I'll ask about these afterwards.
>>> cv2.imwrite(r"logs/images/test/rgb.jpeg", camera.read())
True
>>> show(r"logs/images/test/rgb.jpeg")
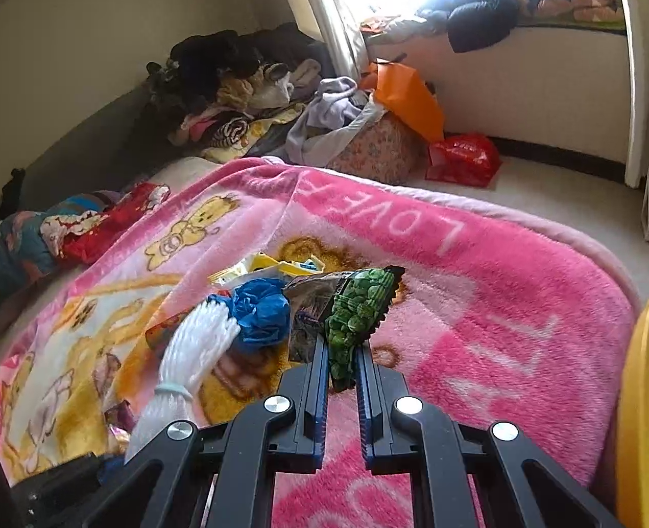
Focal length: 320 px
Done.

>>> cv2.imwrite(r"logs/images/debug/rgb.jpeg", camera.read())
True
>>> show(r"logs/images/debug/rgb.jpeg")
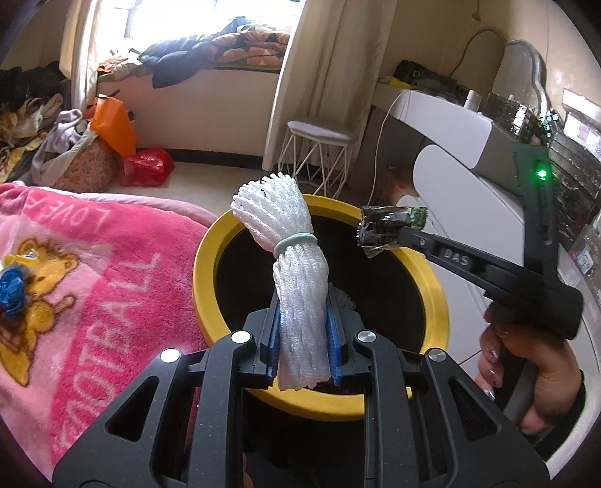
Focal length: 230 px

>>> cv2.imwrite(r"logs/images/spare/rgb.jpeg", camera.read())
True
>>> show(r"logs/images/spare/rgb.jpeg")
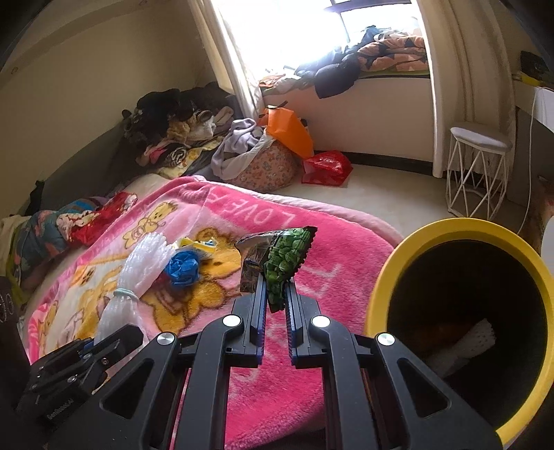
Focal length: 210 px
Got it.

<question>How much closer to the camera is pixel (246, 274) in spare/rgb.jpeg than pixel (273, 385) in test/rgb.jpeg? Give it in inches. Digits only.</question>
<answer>3</answer>
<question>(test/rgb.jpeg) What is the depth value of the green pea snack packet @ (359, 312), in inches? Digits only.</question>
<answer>4</answer>
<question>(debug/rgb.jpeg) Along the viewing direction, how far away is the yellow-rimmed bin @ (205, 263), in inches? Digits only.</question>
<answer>7</answer>
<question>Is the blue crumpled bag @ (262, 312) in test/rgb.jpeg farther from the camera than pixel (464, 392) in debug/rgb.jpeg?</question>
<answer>Yes</answer>
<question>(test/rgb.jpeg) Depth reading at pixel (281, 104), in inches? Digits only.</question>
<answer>60</answer>
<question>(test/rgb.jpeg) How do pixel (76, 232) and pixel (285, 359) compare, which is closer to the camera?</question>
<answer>pixel (285, 359)</answer>
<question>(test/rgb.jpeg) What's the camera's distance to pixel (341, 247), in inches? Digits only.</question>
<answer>12</answer>
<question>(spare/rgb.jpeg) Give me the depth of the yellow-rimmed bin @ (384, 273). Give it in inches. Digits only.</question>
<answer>7</answer>
